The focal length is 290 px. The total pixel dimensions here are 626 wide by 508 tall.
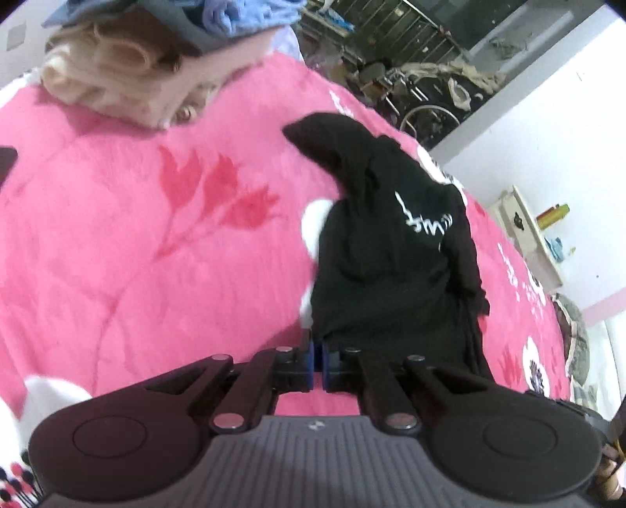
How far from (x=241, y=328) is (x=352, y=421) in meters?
0.168

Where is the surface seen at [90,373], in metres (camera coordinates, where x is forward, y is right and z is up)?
(0.136, -0.140, -0.068)

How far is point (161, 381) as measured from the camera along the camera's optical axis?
0.238 ft

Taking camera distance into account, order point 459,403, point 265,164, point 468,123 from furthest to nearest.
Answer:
point 468,123 → point 265,164 → point 459,403

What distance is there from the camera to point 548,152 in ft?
4.027

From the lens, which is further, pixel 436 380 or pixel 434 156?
pixel 434 156

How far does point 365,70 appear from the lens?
185.5 cm

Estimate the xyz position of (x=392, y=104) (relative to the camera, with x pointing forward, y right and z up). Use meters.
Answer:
(1.856, 0.588, 1.182)

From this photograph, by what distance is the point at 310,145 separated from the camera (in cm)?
37.6

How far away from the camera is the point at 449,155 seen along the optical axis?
5.148 feet

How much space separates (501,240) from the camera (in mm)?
732

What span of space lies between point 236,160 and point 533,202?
193.5cm

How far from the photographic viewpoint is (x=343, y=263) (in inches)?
11.92

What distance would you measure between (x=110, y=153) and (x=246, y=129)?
0.576ft

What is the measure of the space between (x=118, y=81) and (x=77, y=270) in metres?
0.179

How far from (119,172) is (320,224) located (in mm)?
216

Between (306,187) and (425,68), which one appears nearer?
(306,187)

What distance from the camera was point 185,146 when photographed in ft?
0.867

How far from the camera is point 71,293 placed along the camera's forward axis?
149mm

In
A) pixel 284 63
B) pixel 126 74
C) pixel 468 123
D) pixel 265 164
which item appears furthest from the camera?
pixel 468 123

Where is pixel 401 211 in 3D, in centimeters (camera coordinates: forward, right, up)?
(41.1, 13.0, 7.9)

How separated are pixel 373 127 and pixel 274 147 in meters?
0.285

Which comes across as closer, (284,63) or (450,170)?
(284,63)
